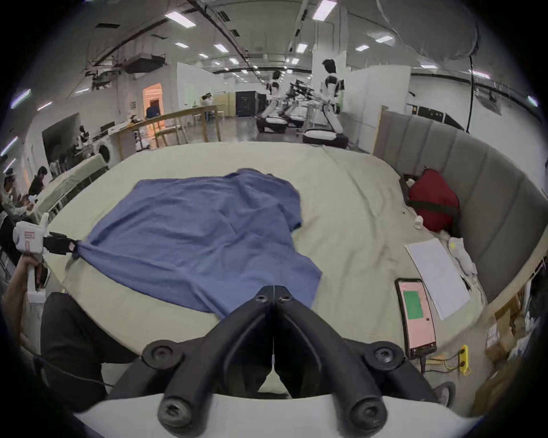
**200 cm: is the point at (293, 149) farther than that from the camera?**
No.

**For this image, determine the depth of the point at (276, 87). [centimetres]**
271.1

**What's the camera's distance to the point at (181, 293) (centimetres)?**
22.9

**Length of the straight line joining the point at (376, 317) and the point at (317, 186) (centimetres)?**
41.8

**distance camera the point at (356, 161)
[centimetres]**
77.5

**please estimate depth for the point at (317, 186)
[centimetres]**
51.8

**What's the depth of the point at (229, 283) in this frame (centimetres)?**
25.2

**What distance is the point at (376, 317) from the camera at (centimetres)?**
20.2

